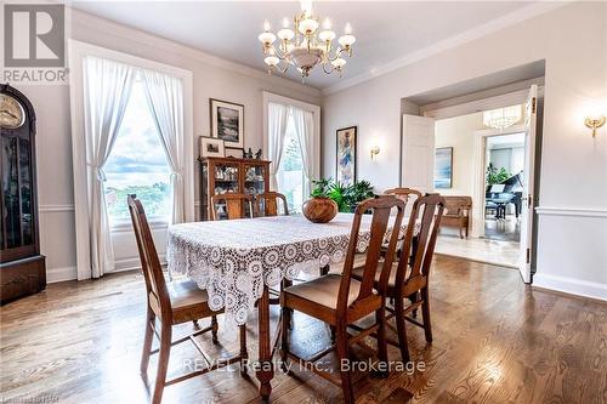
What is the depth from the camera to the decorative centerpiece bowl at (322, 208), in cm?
216.2
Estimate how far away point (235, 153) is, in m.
4.51
